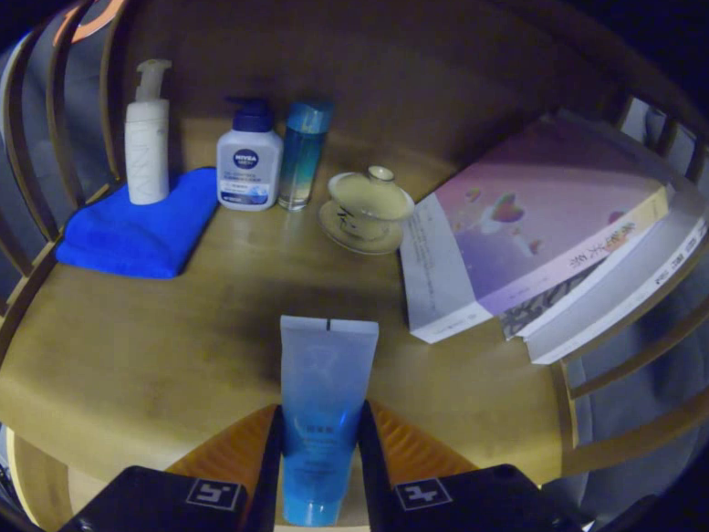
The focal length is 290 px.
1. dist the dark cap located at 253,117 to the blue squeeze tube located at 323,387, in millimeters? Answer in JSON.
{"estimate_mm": 231}
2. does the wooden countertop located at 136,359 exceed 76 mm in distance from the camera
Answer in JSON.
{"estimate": true}
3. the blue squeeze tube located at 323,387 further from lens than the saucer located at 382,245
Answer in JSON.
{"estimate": false}
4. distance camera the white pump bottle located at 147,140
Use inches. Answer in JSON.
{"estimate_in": 7.8}
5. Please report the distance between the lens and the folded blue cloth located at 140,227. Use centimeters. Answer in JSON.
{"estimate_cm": 20.6}
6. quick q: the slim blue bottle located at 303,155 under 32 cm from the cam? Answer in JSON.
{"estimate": true}
